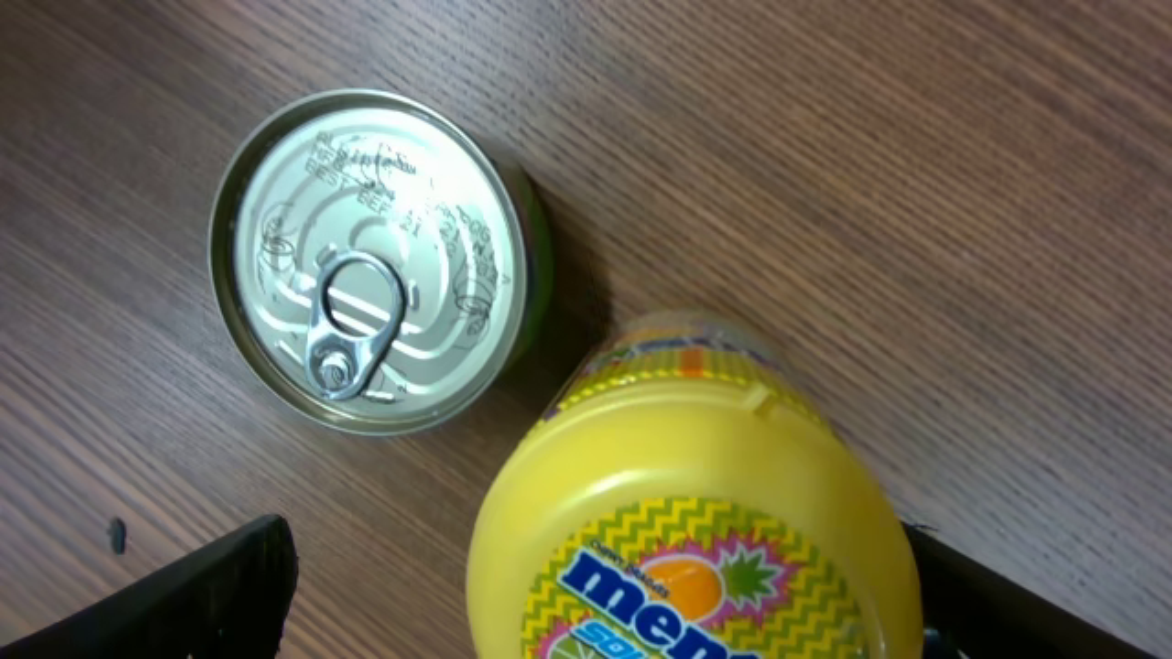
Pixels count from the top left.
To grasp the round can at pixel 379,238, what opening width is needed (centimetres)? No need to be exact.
My estimate is 8 centimetres.
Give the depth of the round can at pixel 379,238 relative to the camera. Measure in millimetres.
It's roughly 130 millimetres from the lens.
